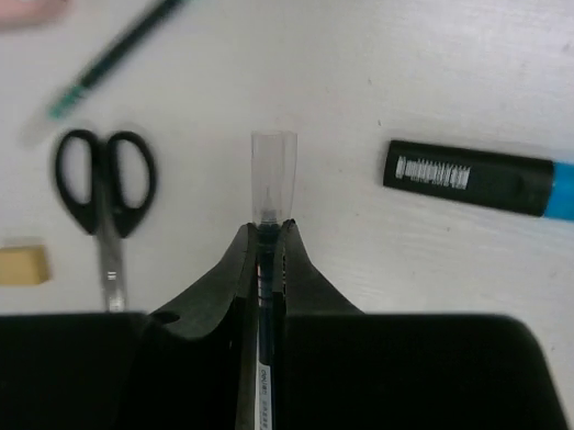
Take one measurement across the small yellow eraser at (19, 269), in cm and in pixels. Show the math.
True span ≈ 2.4 cm
Edge pixels: (18, 246), (20, 285)
Apparent span = sqrt((20 - 18)^2 + (285 - 246)^2) = 39 px
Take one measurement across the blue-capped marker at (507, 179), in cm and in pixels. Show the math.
True span ≈ 2.6 cm
Edge pixels: (503, 210), (511, 154)
Apparent span = sqrt((511 - 503)^2 + (210 - 154)^2) = 57 px
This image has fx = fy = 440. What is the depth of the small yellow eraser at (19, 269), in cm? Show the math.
Distance = focal length * true span / apparent span = 440 * 2.4 / 39 = 27.1 cm
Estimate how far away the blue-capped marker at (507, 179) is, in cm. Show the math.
Distance = focal length * true span / apparent span = 440 * 2.6 / 57 = 20.1 cm
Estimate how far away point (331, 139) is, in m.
0.223
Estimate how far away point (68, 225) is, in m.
0.262
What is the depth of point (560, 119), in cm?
20.0
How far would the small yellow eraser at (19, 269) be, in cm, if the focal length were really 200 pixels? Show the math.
Distance = focal length * true span / apparent span = 200 * 2.4 / 39 = 12.3 cm
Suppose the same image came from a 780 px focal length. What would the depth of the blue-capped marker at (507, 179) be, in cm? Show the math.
Distance = focal length * true span / apparent span = 780 * 2.6 / 57 = 35.6 cm
